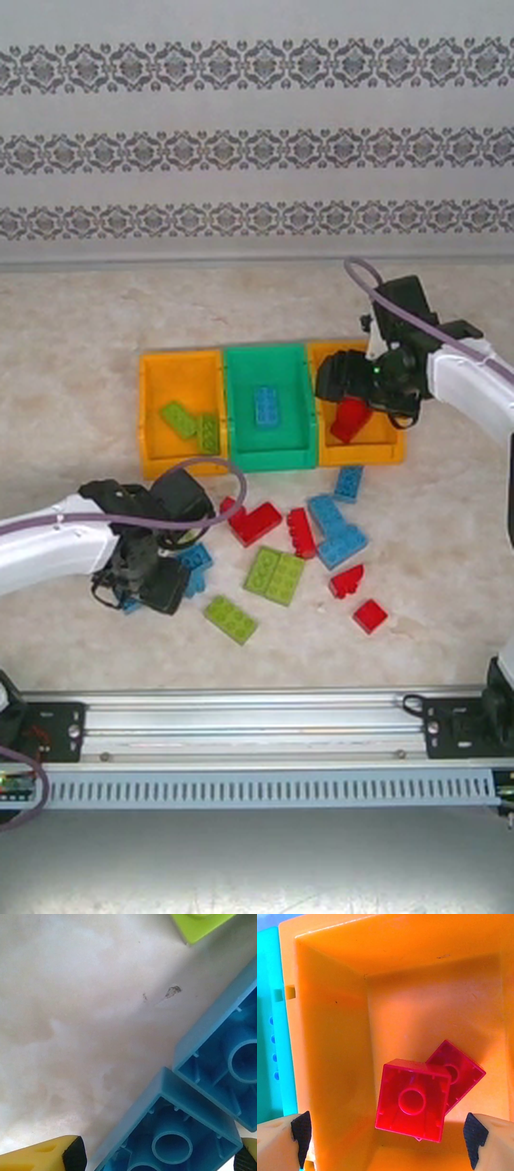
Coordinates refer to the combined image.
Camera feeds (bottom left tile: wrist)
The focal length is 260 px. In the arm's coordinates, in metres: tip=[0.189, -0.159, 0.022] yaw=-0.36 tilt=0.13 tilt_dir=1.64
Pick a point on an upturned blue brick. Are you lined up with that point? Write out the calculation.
Upturned blue brick: pixel (168, 1158)
Going straight down, the gripper lands at: (158, 1149)
Gap right in the picture: about 0.004 m
Gap up in the picture: about 0.004 m
Picture right, in the arm's axes = (cos(yaw), sin(yaw)) = (cos(-0.36), sin(-0.36)) = (0.936, -0.352)
Picture up, in the arm's axes = (-sin(yaw), cos(yaw)) = (0.352, 0.936)
Move = gap right * picture right + gap up * picture up = 0.004 * (0.936, -0.352) + 0.004 * (0.352, 0.936) = (0.005, 0.002) m
Goal = tip + move = (0.189, -0.159) + (0.005, 0.002) = (0.194, -0.157) m
Distance to move = sqrt(0.005^2 + 0.002^2) = 0.005 m
Lined up (within 0.02 m)? 0.005 < 0.02, so yes
